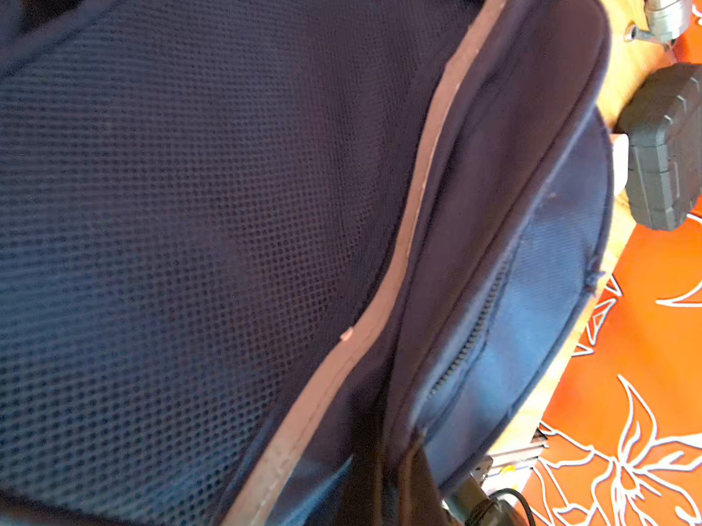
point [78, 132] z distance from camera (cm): 8.2
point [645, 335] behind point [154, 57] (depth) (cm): 48.8
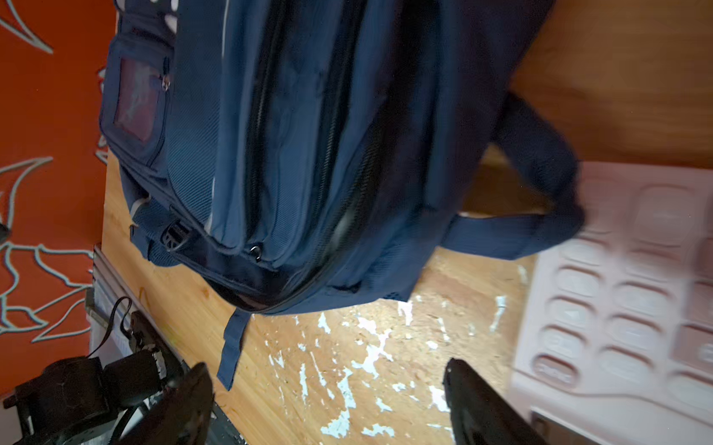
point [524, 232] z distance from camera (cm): 14.8
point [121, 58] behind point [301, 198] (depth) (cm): 17.7
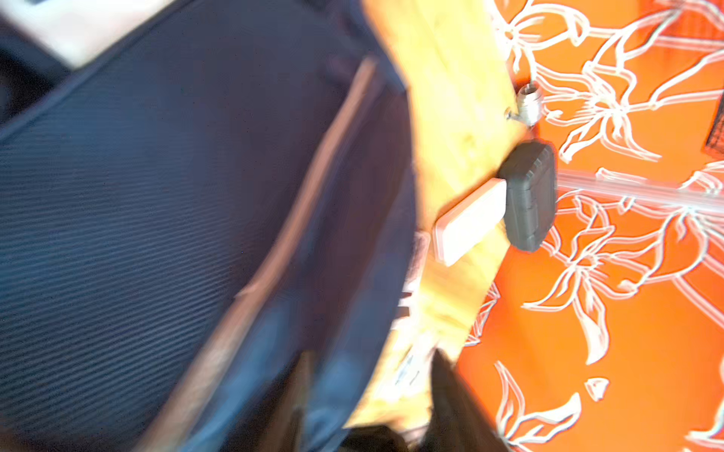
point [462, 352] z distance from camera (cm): 75.3
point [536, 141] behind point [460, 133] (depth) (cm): 10.9
